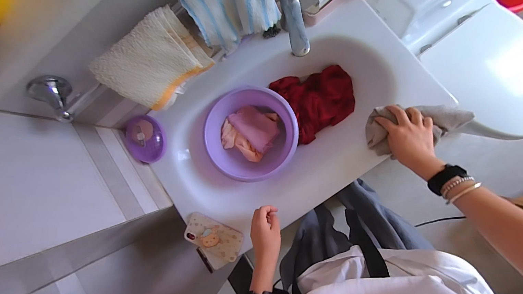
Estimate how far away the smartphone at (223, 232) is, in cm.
56.6
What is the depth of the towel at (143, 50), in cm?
40.4
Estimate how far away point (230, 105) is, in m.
0.578
